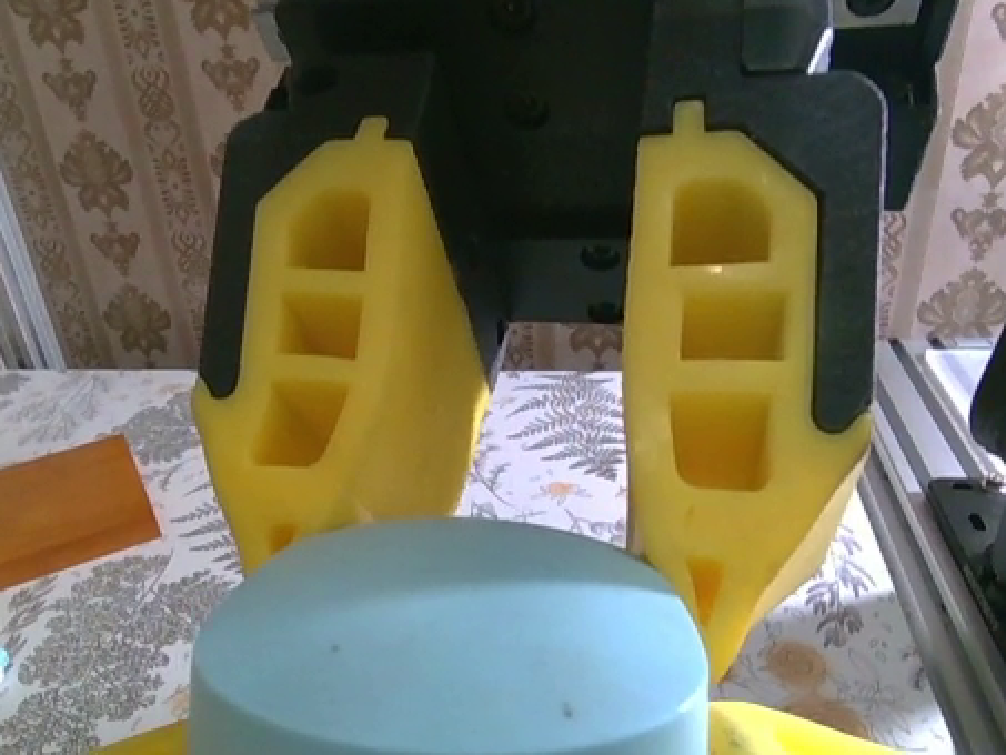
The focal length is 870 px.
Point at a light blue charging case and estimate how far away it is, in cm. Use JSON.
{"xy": [447, 725], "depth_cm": 6.2}
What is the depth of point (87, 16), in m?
0.67
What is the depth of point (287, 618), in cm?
7.4
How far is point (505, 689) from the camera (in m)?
0.07
